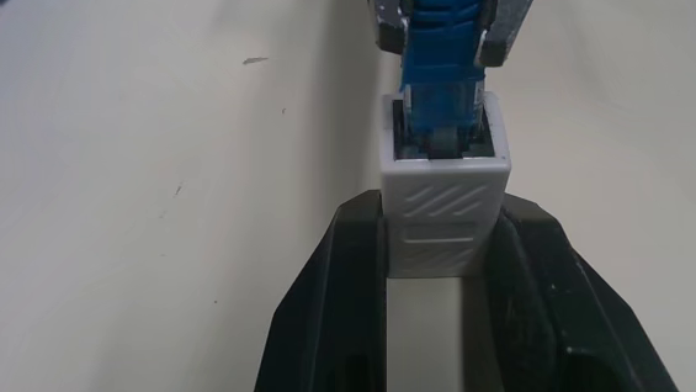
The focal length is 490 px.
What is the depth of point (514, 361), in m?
0.07
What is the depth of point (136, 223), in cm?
10.6
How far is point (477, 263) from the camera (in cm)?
9.1
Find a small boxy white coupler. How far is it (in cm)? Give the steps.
Pixel: (441, 202)
Edges: (381, 187), (505, 184)
Size in the image = sqrt((505 - 381)^2 + (187 - 184)^2) = 124 px
Real size ≈ 1.9 cm
Distance = focal length * real size / size in the image = 490 * 1.9 / 124 = 7.5 cm
